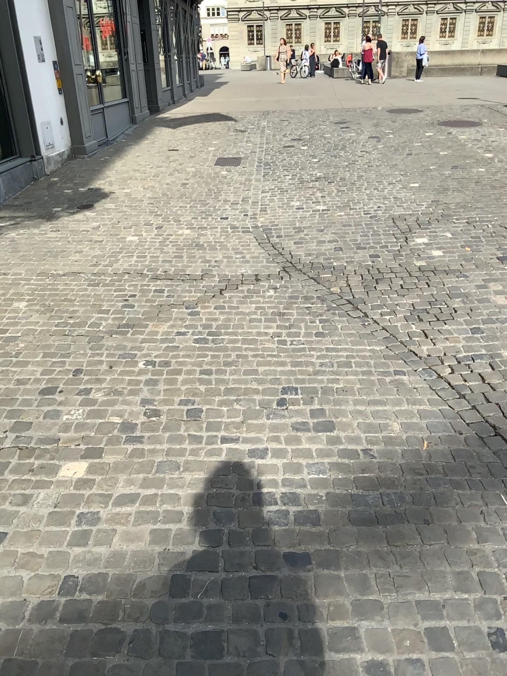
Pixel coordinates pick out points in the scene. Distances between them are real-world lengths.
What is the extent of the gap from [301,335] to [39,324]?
1642 millimetres

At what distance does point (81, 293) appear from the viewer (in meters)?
3.99

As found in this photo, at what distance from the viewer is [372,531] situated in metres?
2.02

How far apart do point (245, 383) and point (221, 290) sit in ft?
4.14

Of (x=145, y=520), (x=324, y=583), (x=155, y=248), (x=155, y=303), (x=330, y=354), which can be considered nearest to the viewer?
(x=324, y=583)

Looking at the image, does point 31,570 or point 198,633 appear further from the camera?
point 31,570

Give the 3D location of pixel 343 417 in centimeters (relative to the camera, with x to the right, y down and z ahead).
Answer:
(43, 41, 267)

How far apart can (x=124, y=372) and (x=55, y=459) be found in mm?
741

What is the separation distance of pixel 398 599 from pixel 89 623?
3.11 ft

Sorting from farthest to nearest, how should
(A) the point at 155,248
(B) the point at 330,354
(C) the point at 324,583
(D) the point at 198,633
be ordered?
(A) the point at 155,248, (B) the point at 330,354, (C) the point at 324,583, (D) the point at 198,633

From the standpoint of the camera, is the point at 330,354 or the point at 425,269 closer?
the point at 330,354

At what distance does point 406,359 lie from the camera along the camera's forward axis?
3.15 meters

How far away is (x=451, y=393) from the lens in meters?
2.84

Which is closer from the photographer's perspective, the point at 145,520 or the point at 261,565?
the point at 261,565

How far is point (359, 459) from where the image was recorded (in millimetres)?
2381

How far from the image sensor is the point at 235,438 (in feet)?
8.25

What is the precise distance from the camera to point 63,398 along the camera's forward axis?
9.14 ft

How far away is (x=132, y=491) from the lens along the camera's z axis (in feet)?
7.21

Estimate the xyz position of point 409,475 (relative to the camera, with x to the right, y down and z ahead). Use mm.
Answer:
(637, 588, 2285)

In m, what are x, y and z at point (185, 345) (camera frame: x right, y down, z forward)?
(-0.40, 0.09, 3.30)

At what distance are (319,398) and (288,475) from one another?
60cm

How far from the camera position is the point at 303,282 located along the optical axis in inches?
164

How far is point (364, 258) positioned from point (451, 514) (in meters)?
2.75
